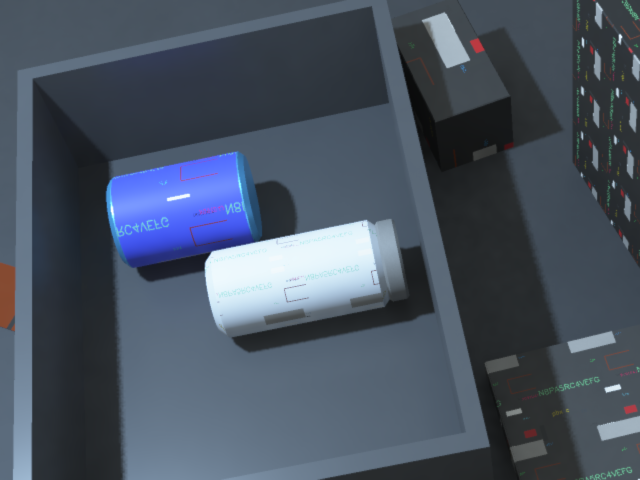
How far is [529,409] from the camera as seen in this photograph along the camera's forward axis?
89.4 centimetres

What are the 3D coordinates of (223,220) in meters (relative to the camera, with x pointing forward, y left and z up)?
(0.982, 0.074, 0.015)

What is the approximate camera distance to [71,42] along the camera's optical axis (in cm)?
120.5

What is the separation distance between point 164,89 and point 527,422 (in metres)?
0.402

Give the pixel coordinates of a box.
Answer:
[452, 85]

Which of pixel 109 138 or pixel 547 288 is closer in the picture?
pixel 547 288

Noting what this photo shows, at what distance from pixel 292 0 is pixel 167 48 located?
0.215m

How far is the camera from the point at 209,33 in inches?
39.85

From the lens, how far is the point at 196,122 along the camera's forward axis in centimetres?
108.3

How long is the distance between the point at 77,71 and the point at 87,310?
0.627ft

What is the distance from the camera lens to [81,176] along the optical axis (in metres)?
1.105

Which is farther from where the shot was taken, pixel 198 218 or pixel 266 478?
pixel 198 218

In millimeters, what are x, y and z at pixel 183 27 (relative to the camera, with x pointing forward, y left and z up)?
(1192, 128, 199)

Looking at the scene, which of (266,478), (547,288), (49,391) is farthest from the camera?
(547,288)

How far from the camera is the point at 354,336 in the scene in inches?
38.16

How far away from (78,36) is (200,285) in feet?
1.068

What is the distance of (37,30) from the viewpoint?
1.222m

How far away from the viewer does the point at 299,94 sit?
107.2 cm
